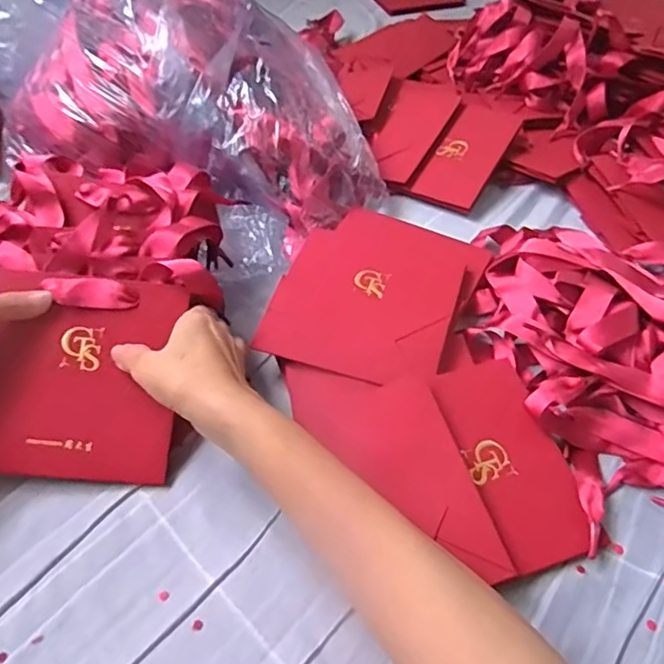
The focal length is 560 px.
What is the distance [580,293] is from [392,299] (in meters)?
0.145

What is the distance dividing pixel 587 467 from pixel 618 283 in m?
0.145

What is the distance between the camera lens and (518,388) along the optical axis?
407mm

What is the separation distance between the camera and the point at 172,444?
39.8cm

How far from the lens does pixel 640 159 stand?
0.543 metres

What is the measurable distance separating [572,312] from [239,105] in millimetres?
339

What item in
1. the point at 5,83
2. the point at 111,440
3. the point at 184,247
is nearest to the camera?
the point at 111,440

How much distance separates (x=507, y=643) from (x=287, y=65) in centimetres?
53.6

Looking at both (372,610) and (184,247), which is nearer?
(372,610)

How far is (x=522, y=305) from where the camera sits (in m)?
0.442

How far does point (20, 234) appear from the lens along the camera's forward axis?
16.84 inches

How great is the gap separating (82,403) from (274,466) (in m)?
0.173

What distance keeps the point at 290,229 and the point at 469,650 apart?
376 millimetres

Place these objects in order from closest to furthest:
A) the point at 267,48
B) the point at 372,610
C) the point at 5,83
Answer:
1. the point at 372,610
2. the point at 267,48
3. the point at 5,83

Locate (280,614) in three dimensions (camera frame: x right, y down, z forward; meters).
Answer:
(-0.030, 0.165, 0.326)

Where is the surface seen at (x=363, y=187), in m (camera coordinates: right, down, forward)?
(0.031, -0.143, 0.558)

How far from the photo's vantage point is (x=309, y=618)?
323 millimetres

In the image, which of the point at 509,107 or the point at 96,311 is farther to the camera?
the point at 509,107

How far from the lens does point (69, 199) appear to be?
0.464m

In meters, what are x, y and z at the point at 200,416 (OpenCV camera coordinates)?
(-0.073, 0.047, 0.310)

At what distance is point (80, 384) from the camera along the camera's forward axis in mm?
390

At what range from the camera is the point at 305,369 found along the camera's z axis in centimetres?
41.8

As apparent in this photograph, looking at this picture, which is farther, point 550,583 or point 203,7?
point 203,7
